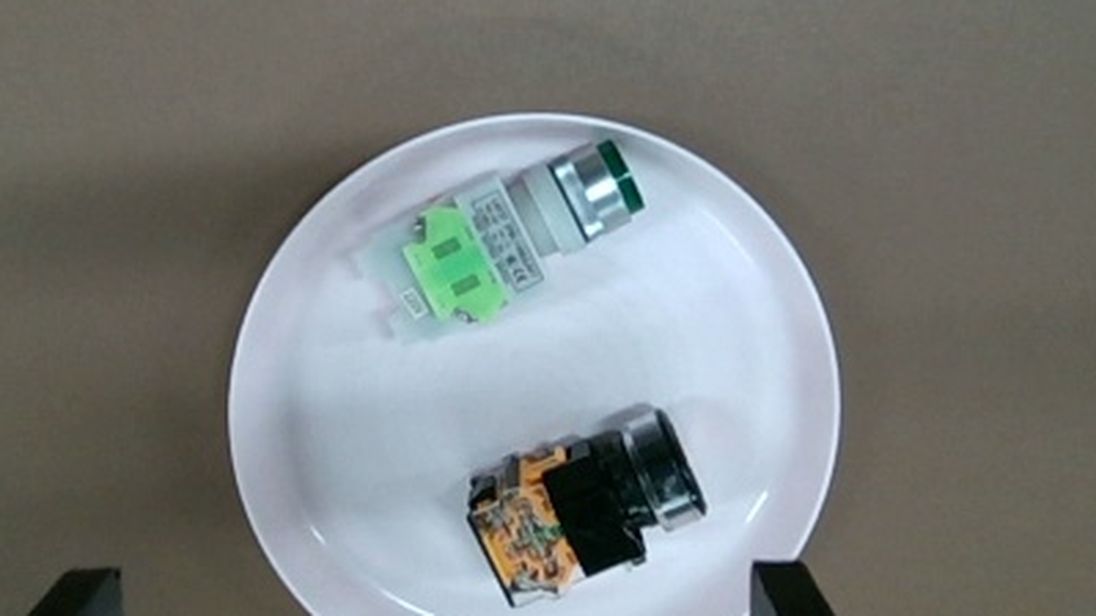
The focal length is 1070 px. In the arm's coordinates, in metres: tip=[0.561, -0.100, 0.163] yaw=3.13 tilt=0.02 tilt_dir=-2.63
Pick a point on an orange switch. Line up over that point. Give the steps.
Orange switch: pixel (578, 523)
Spot straight below the gripper: (458, 330)
Gap right in the image ≈ 0.035 m
Gap up in the image ≈ -0.052 m
Image right, in the arm's axes = (cos(yaw), sin(yaw)) = (cos(3.13), sin(3.13)) = (-1.000, 0.012)
Image up, in the arm's axes = (-sin(yaw), cos(yaw)) = (-0.012, -1.000)
Move = gap right * image right + gap up * image up = 0.035 * (-1.000, 0.012) + (-0.052) * (-0.012, -1.000) = (-0.034, 0.052) m
New position = tip + move = (0.561, -0.100) + (-0.034, 0.052) = (0.527, -0.048) m
Distance to move = sqrt((-0.034)^2 + 0.052^2) = 0.062 m
Lined up to begin with (within 0.02 m)? 0.062 >= 0.02, so no
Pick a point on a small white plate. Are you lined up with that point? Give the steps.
Small white plate: pixel (336, 466)
Spot straight below the gripper: (458, 330)
Gap right in the image ≈ -0.040 m
Gap up in the image ≈ -0.042 m
Image right, in the arm's axes = (cos(yaw), sin(yaw)) = (cos(3.13), sin(3.13)) = (-1.000, 0.012)
Image up, in the arm's axes = (-sin(yaw), cos(yaw)) = (-0.012, -1.000)
Move = gap right * image right + gap up * image up = -0.040 * (-1.000, 0.012) + (-0.042) * (-0.012, -1.000) = (0.041, 0.042) m
New position = tip + move = (0.561, -0.100) + (0.041, 0.042) = (0.602, -0.058) m
Distance to move = sqrt(0.041^2 + 0.042^2) = 0.059 m
Lined up (within 0.02 m)? 0.059 >= 0.02, so no
